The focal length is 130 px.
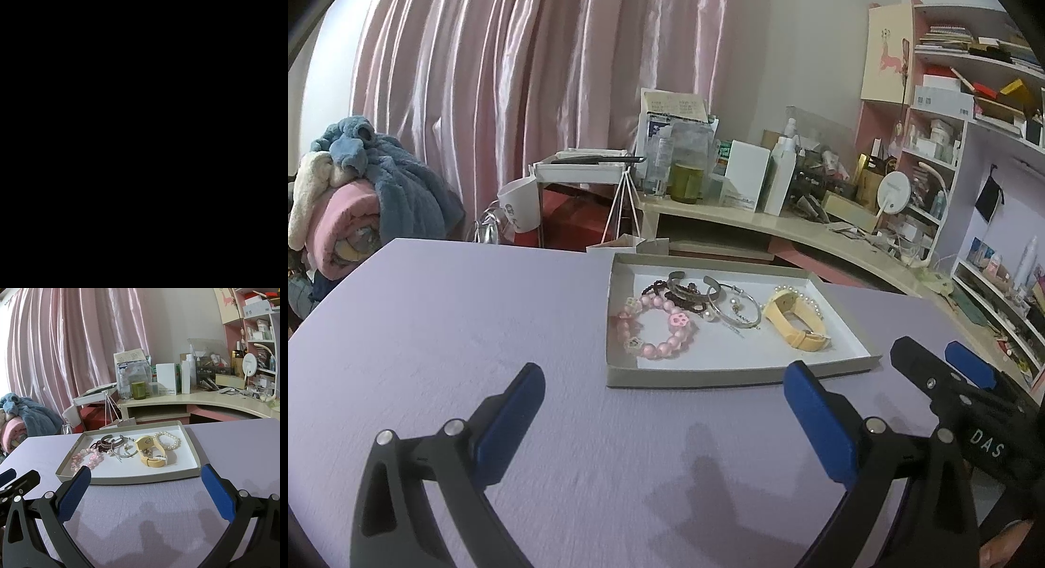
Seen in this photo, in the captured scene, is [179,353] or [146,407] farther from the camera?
[179,353]

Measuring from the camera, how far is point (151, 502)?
0.191 metres

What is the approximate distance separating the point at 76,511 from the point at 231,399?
2.586 ft

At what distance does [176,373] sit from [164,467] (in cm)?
61.9

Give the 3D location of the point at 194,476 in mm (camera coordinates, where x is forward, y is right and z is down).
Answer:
(219, 100, 90)

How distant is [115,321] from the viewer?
2.579ft

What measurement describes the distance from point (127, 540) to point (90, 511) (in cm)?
8.4

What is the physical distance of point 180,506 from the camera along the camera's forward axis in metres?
0.173

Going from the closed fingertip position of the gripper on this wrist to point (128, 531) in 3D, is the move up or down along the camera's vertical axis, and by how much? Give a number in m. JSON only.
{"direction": "down", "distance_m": 0.113}

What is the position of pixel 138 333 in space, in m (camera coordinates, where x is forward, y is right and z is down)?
(0.819, -0.016, -0.706)

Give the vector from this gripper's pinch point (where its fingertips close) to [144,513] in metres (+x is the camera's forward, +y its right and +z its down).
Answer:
(0.044, -0.001, 0.095)

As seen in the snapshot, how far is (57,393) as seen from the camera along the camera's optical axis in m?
1.011

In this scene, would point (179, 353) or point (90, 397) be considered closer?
point (90, 397)

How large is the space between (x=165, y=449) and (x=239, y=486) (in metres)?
0.186

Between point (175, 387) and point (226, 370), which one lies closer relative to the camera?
point (175, 387)

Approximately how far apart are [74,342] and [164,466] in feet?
3.714

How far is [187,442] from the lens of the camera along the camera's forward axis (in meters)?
0.289

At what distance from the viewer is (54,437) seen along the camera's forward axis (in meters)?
0.464

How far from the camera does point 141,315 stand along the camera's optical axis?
2.305 feet

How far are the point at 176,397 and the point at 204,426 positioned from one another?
37.5cm

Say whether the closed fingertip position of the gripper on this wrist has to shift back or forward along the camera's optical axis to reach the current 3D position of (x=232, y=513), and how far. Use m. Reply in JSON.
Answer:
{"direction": "back", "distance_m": 0.080}

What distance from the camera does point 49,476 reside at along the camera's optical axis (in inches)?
10.53

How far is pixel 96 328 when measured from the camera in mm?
770

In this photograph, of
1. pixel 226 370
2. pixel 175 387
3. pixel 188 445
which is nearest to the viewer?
pixel 188 445

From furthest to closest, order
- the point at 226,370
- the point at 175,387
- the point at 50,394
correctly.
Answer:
the point at 50,394
the point at 226,370
the point at 175,387

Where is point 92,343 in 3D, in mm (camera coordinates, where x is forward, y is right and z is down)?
(813, -371, -634)

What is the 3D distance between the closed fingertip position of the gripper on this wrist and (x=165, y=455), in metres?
0.149
